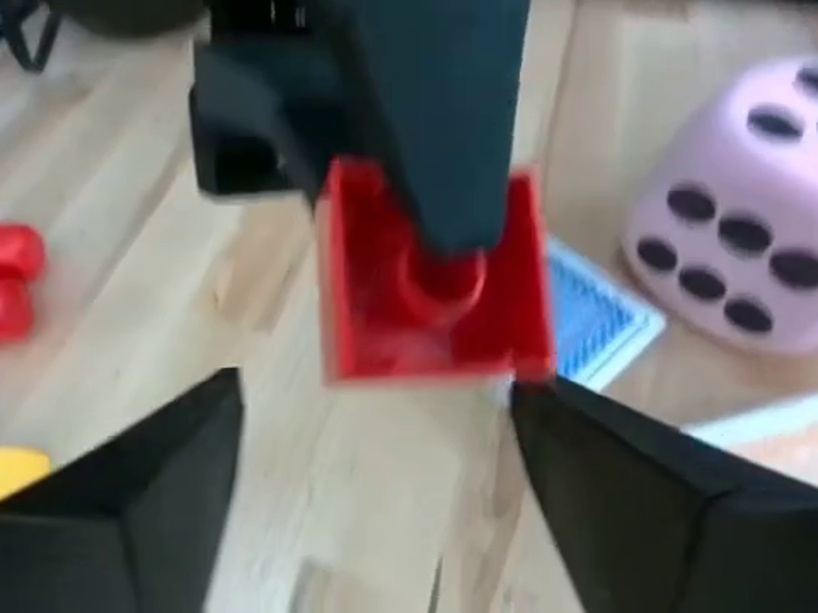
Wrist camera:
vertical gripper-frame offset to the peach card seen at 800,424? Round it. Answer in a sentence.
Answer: Move 0.05 m down.
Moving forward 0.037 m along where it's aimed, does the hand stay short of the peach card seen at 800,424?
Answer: yes
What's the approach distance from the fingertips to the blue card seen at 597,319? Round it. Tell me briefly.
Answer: About 0.10 m.
